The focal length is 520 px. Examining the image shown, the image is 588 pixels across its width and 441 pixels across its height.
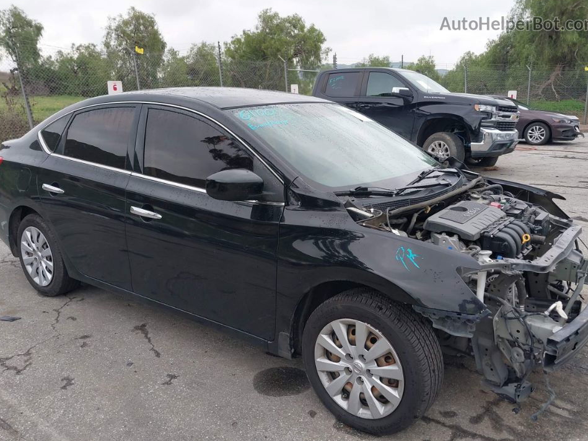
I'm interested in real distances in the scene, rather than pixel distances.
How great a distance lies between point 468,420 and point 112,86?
12728 mm

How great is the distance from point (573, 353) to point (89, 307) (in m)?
3.59

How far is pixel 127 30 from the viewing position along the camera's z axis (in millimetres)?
43647

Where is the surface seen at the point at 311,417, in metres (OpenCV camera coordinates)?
(0.10, 1.10, 2.86)

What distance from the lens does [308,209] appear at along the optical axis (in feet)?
9.26

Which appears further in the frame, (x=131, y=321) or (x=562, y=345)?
(x=131, y=321)

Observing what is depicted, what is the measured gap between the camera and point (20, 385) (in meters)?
3.23

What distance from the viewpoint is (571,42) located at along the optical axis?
2595cm

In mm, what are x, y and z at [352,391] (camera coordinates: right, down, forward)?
(309, 906, 2710)

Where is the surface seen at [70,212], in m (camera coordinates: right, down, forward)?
(-1.70, -0.06, 3.95)

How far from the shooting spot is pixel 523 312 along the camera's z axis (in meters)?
2.60

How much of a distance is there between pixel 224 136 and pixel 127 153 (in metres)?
0.86

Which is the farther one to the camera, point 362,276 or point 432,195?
point 432,195

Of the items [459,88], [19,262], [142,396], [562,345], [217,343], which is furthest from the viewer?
[459,88]

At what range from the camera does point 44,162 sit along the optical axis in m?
4.18

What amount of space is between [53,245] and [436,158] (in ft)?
10.6

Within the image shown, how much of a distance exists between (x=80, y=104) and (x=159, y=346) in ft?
6.68

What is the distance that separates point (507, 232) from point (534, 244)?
410 millimetres

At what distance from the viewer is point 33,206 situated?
169 inches

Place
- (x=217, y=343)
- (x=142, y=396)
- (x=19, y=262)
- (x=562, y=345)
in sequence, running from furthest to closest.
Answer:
(x=19, y=262) → (x=217, y=343) → (x=142, y=396) → (x=562, y=345)

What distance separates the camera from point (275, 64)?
61.3ft

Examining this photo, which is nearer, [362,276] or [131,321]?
[362,276]

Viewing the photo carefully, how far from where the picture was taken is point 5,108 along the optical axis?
14427 mm
